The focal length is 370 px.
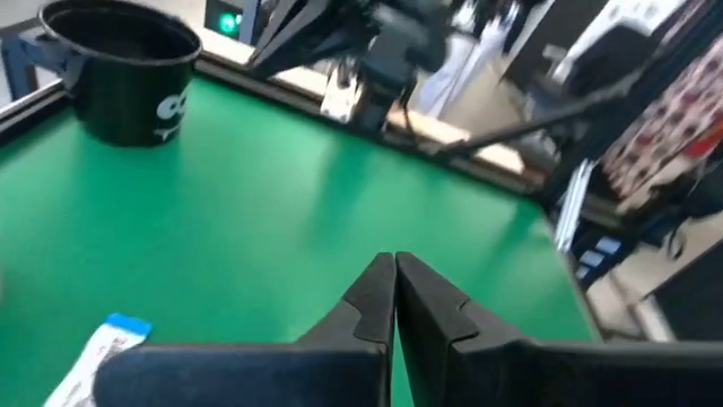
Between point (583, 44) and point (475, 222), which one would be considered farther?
point (583, 44)

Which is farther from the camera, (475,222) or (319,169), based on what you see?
(475,222)

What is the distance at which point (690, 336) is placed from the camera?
1863 millimetres

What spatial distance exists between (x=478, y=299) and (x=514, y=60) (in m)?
3.795

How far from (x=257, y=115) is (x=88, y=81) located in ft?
0.764

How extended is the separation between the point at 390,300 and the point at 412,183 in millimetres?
518

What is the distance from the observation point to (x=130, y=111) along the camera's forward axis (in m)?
0.384

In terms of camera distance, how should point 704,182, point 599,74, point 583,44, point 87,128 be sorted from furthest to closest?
point 583,44 → point 599,74 → point 704,182 → point 87,128

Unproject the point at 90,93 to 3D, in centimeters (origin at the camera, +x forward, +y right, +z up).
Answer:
(36.6, -27.6, 11.5)

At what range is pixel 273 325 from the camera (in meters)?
0.332

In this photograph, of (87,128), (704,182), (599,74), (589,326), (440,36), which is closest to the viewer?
(440,36)

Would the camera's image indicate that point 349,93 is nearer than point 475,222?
No

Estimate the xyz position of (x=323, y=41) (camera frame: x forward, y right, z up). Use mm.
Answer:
(259, -29, 117)

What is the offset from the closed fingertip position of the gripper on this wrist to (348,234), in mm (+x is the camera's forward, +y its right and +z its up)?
(339, -29, -15)

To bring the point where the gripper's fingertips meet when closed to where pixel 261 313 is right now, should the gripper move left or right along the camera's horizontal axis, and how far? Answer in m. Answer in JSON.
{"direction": "left", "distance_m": 0.104}

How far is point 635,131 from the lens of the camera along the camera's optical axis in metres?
2.483

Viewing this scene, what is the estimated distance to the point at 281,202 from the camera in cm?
44.6

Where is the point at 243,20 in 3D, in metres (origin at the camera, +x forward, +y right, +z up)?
(1.548, -0.513, 0.791)

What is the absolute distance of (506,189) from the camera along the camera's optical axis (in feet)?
2.211

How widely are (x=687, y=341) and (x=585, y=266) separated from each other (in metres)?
1.727

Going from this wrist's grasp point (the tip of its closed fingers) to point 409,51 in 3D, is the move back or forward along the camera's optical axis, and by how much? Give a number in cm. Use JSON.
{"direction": "forward", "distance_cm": 13.6}

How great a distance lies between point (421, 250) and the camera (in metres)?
0.477

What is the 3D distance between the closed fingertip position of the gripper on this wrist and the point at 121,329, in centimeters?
26.8

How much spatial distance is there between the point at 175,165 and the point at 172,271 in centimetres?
15.1

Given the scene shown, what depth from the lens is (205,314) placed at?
12.42 inches

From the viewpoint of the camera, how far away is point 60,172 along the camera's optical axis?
36.4 cm

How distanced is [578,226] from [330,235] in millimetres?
530
